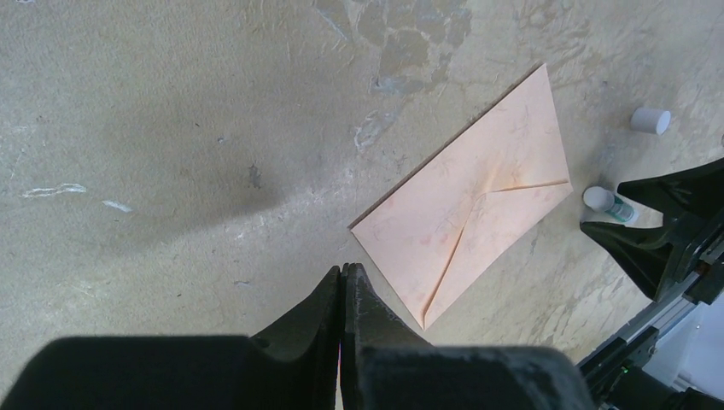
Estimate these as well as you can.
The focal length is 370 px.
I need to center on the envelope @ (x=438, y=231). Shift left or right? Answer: The answer is right.
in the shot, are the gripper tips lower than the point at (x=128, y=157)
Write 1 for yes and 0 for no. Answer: 1.
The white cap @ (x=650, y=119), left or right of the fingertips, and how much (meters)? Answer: About 0.241 m right, I think.
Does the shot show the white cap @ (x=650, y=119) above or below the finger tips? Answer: In the shot, the white cap @ (x=650, y=119) is above the finger tips.
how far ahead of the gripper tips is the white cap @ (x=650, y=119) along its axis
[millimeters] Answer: Approx. 172 mm.
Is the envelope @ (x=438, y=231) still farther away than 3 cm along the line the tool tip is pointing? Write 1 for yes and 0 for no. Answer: 1
